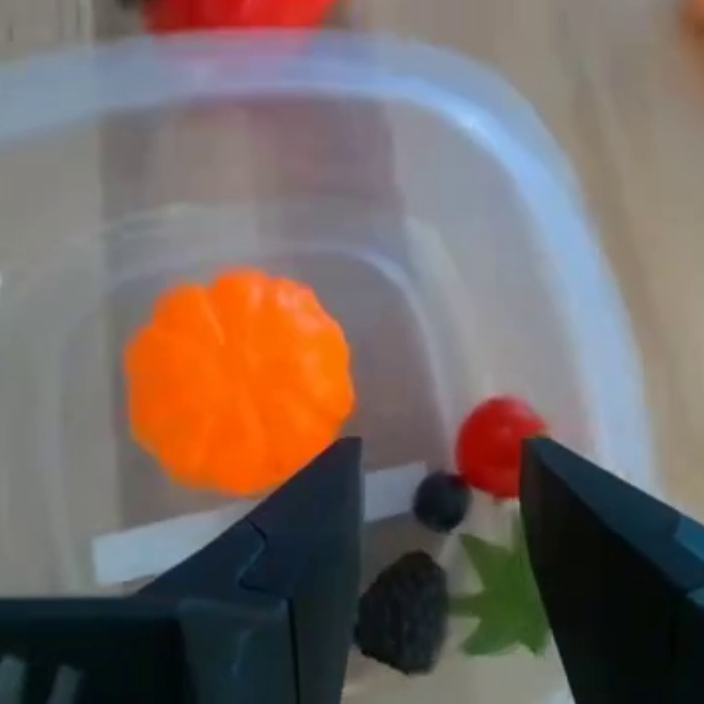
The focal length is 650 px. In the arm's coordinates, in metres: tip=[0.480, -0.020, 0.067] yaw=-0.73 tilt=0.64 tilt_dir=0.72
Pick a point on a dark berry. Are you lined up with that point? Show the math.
Dark berry: pixel (403, 601)
Where the gripper would land if lowered vertically: (403, 492)
Offset right in the image ≈ -0.001 m
Offset up in the image ≈ -0.028 m
Image right, in the arm's axes = (cos(yaw), sin(yaw)) = (cos(-0.73), sin(-0.73)) = (0.745, -0.667)
Image up, in the arm's axes = (-sin(yaw), cos(yaw)) = (0.667, 0.745)
Move = offset right · image right + offset up · image up = -0.001 · (0.745, -0.667) + (-0.028) · (0.667, 0.745) = (-0.019, -0.020) m
New position = tip + move = (0.480, -0.020) + (-0.019, -0.020) = (0.461, -0.040) m
Length of the move = √((-0.019)² + (-0.020)²) = 0.028 m
Lined up (within 0.02 m)? 0.028 ≥ 0.02, so no
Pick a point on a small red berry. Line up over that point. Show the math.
Small red berry: pixel (496, 445)
Where the gripper would land if lowered vertically: (403, 492)
Offset right in the image ≈ 0.022 m
Offset up in the image ≈ 0.010 m
Image right, in the arm's axes = (cos(yaw), sin(yaw)) = (cos(-0.73), sin(-0.73)) = (0.745, -0.667)
Image up, in the arm's axes = (-sin(yaw), cos(yaw)) = (0.667, 0.745)
Move = offset right · image right + offset up · image up = 0.022 · (0.745, -0.667) + 0.010 · (0.667, 0.745) = (0.023, -0.007) m
New position = tip + move = (0.480, -0.020) + (0.023, -0.007) = (0.503, -0.027) m
Length of the move = √(0.023² + (-0.007)²) = 0.024 m
Lined up to begin with (within 0.02 m)? 0.024 ≥ 0.02, so no
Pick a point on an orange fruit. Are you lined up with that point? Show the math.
Orange fruit: pixel (238, 381)
Where the gripper would land if lowered vertically: (403, 492)
Offset right in the image ≈ -0.041 m
Offset up in the image ≈ 0.020 m
Image right, in the arm's axes = (cos(yaw), sin(yaw)) = (cos(-0.73), sin(-0.73)) = (0.745, -0.667)
Image up, in the arm's axes = (-sin(yaw), cos(yaw)) = (0.667, 0.745)
Move = offset right · image right + offset up · image up = -0.041 · (0.745, -0.667) + 0.020 · (0.667, 0.745) = (-0.017, 0.042) m
New position = tip + move = (0.480, -0.020) + (-0.017, 0.042) = (0.463, 0.022) m
Length of the move = √((-0.017)² + 0.042²) = 0.045 m
Lined up (within 0.02 m)? 0.045 ≥ 0.02, so no
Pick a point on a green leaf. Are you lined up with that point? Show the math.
Green leaf: pixel (506, 587)
Where the gripper would land if lowered vertically: (403, 492)
Offset right in the image ≈ 0.028 m
Offset up in the image ≈ -0.026 m
Image right, in the arm's axes = (cos(yaw), sin(yaw)) = (cos(-0.73), sin(-0.73)) = (0.745, -0.667)
Image up, in the arm's axes = (-sin(yaw), cos(yaw)) = (0.667, 0.745)
Move = offset right · image right + offset up · image up = 0.028 · (0.745, -0.667) + (-0.026) · (0.667, 0.745) = (0.004, -0.038) m
New position = tip + move = (0.480, -0.020) + (0.004, -0.038) = (0.484, -0.058) m
Length of the move = √(0.004² + (-0.038)²) = 0.038 m
Lined up (within 0.02 m)? 0.038 ≥ 0.02, so no
